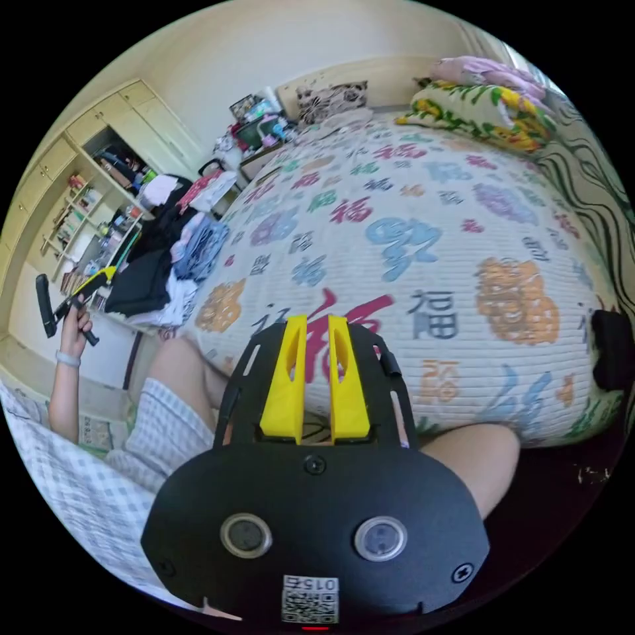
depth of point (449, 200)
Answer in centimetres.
Approx. 33.8 centimetres
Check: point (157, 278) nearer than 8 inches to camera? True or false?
False
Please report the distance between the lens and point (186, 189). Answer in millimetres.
Approx. 1319 millimetres
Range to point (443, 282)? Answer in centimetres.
Approx. 28.0 centimetres
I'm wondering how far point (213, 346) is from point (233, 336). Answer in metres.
Approx. 0.084 metres
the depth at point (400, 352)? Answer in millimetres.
Approx. 271 millimetres
